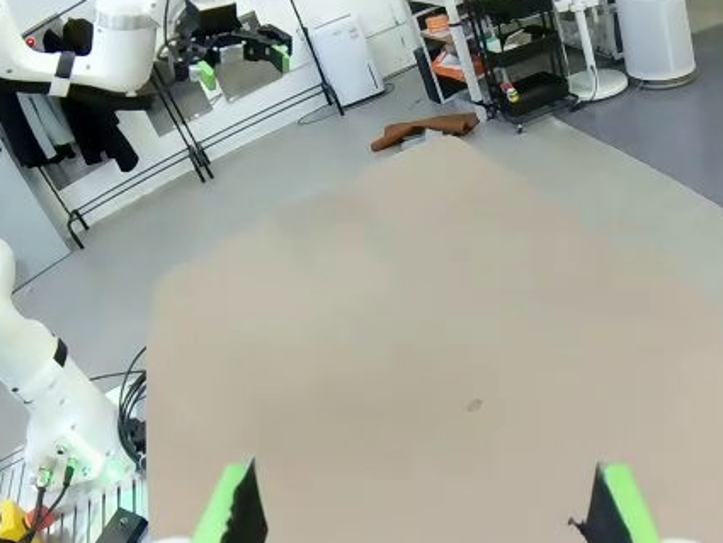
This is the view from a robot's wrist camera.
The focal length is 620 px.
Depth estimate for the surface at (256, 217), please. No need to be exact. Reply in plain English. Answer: Looking through the camera, the surface at (256, 217) is about 319 cm away.
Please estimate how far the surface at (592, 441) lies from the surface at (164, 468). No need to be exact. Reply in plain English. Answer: The segment joining the surface at (592, 441) and the surface at (164, 468) has a length of 45 cm.
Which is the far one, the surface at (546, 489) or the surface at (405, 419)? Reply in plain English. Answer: Given the surface at (546, 489) and the surface at (405, 419), the farther one from the lens is the surface at (405, 419).
